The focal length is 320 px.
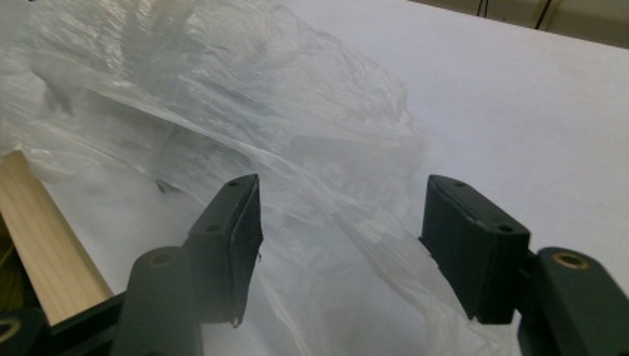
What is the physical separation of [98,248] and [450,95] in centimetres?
29.2

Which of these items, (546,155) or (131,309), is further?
(546,155)

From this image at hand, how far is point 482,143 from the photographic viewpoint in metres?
0.244

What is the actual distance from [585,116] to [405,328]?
9.95 inches

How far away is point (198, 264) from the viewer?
70 mm

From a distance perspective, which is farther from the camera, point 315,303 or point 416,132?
point 416,132

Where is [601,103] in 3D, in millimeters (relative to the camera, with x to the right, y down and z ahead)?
(250, -65, 279)

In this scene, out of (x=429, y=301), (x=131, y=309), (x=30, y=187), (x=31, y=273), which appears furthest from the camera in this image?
(x=30, y=187)

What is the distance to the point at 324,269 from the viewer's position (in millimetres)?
166

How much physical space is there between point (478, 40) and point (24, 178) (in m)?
0.459

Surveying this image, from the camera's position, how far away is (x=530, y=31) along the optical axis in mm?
392

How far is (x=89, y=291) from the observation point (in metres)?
0.168

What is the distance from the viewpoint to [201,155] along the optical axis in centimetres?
19.4

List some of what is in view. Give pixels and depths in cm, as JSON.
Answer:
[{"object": "bag", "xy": [297, 149], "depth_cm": 20.9}]

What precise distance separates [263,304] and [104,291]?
8.6 centimetres

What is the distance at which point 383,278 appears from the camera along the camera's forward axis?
0.530ft

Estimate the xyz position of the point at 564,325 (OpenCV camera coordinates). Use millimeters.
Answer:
(40, 24, 51)

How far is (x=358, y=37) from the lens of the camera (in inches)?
15.35
